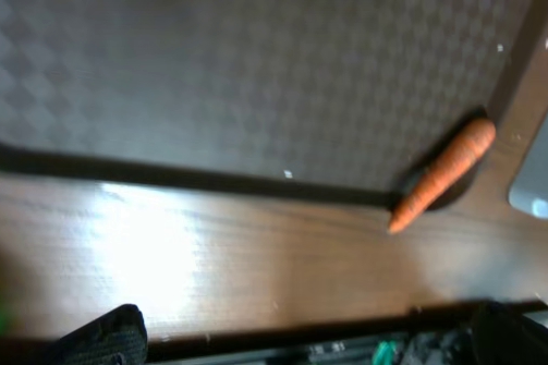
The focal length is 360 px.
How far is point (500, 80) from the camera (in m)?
0.32
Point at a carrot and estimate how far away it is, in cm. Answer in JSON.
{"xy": [467, 147], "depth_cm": 30.8}
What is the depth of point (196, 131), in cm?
23.7
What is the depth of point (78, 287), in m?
0.25
